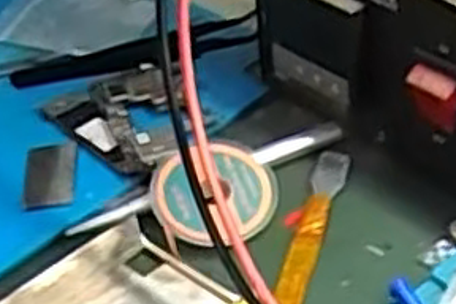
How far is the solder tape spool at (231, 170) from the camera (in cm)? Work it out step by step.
Opposite edges: (149, 194), (277, 194)
Actual span ~ 4.7 cm
Span in pixels = 277 - 149 = 128 px
Focal length ~ 1000 px
Distance = focal length * actual span / span in pixels = 1000 * 4.7 / 128 = 36.7 cm
